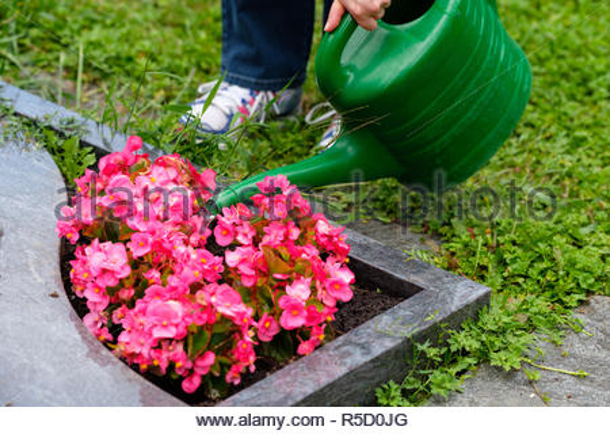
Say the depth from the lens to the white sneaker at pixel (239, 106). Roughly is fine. About 2.0 meters.
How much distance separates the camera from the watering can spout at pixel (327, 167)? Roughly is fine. About 1.5 meters.
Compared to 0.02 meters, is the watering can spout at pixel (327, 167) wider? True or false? True.
